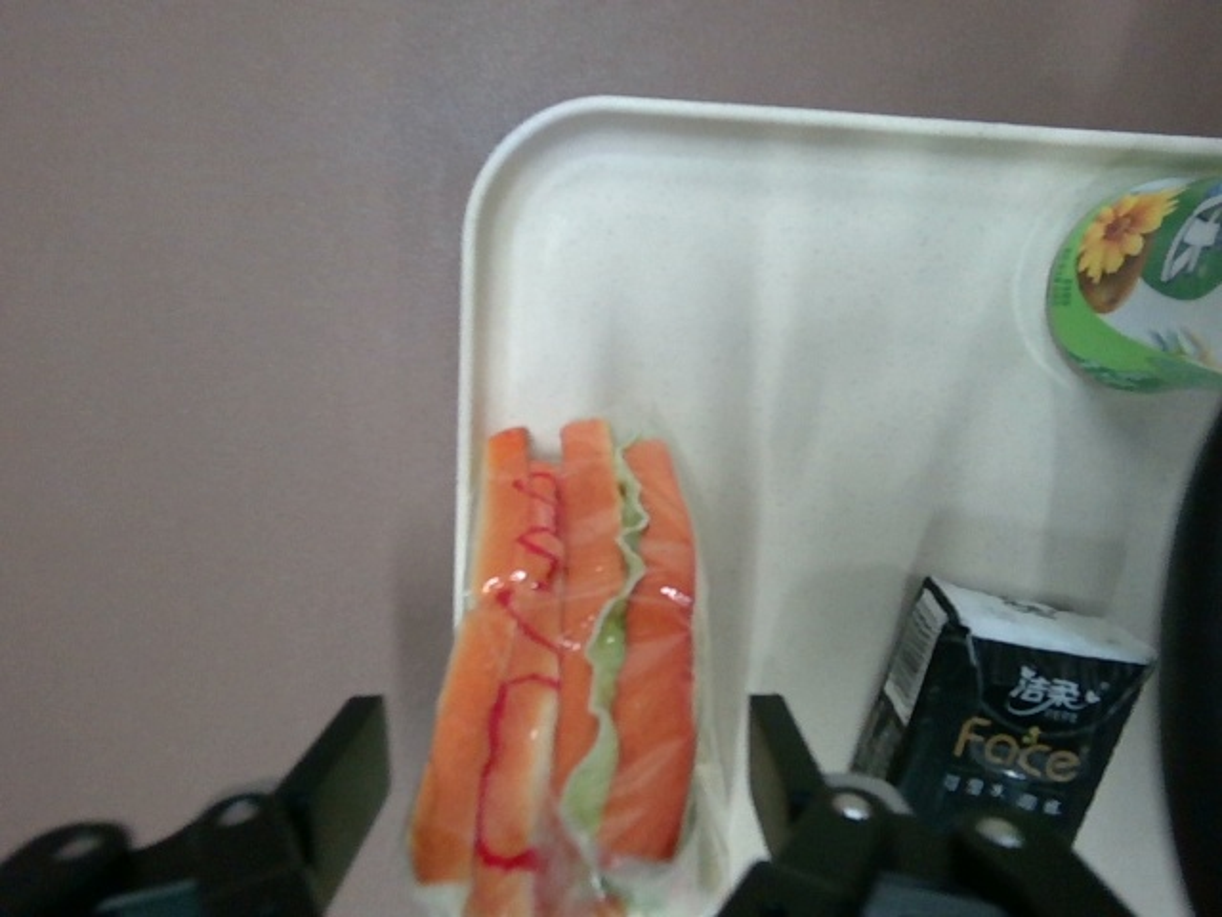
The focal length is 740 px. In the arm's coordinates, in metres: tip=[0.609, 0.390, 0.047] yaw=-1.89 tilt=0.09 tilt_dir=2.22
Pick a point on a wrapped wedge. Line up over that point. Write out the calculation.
Wrapped wedge: at (562, 765)
Where the gripper would land: (573, 712)
Gap right in the picture ≈ 0.002 m
Gap up in the picture ≈ 0.010 m, after correcting for the viewing angle (in raw pixels, the point is below the landing spot)
Picture right, in the arm's axes = (cos(yaw), sin(yaw)) = (cos(-1.89), sin(-1.89)) = (-0.314, -0.949)
Picture up, in the arm's axes = (-sin(yaw), cos(yaw)) = (0.949, -0.314)
Move = gap right × picture right + gap up × picture up = 0.002 × (-0.314, -0.949) + 0.010 × (0.949, -0.314) = (0.009, -0.005) m
Goal = tip + move = (0.609, 0.390) + (0.009, -0.005) = (0.618, 0.385) m
Distance to move = √(0.009² + (-0.005)²) = 0.010 m
Lined up before the move (within 0.02 m)? 0.010 < 0.02, so yes
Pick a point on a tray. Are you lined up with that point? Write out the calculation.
Tray: at (800, 285)
Where the gripper would land: (573, 712)
Gap right in the picture ≈ 0.055 m
Gap up in the picture ≈ 0.088 m
Picture right, in the arm's axes = (cos(yaw), sin(yaw)) = (cos(-1.89), sin(-1.89)) = (-0.314, -0.949)
Picture up, in the arm's axes = (-sin(yaw), cos(yaw)) = (0.949, -0.314)
Move = gap right × picture right + gap up × picture up = 0.055 × (-0.314, -0.949) + 0.088 × (0.949, -0.314) = (0.066, -0.080) m
Goal = tip + move = (0.609, 0.390) + (0.066, -0.080) = (0.675, 0.310) m
Distance to move = √(0.066² + (-0.080)²) = 0.104 m
Lined up (within 0.02 m)? 0.104 ≥ 0.02, so no
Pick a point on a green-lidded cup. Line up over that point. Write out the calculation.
Green-lidded cup: at (1137, 285)
Where the gripper would land: (573, 712)
Gap right in the picture ≈ 0.120 m
Gap up in the picture ≈ 0.085 m
Picture right, in the arm's axes = (cos(yaw), sin(yaw)) = (cos(-1.89), sin(-1.89)) = (-0.314, -0.949)
Picture up, in the arm's axes = (-sin(yaw), cos(yaw)) = (0.949, -0.314)
Move = gap right × picture right + gap up × picture up = 0.120 × (-0.314, -0.949) + 0.085 × (0.949, -0.314) = (0.043, -0.141) m
Goal = tip + move = (0.609, 0.390) + (0.043, -0.141) = (0.652, 0.249) m
Distance to move = √(0.043² + (-0.141)²) = 0.147 m
Lined up before the move (within 0.02 m)? 0.147 ≥ 0.02, so no
